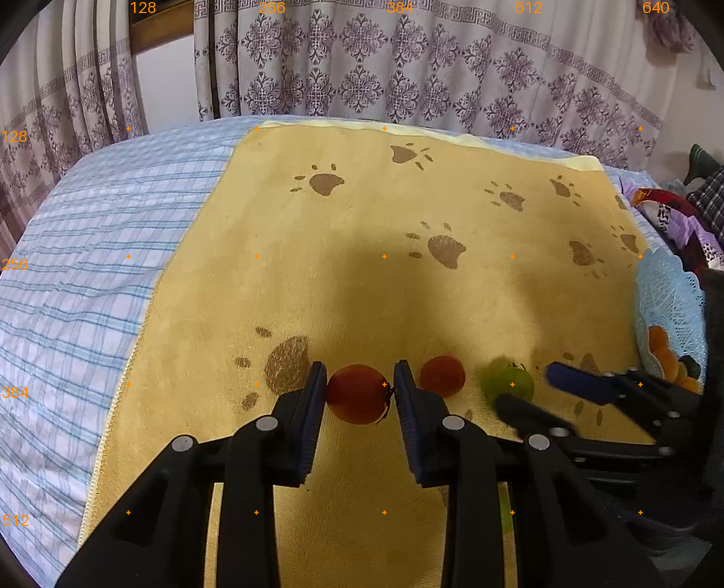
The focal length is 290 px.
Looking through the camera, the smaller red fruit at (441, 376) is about 0.165 m away.
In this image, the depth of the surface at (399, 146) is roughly 0.363 m.
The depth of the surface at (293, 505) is 0.126 m.
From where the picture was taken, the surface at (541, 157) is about 0.416 m away.
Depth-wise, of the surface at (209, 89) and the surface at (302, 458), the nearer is the surface at (302, 458).
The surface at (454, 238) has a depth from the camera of 0.267 m.
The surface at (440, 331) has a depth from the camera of 0.204 m.
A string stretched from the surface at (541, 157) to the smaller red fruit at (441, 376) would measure 0.492 m.
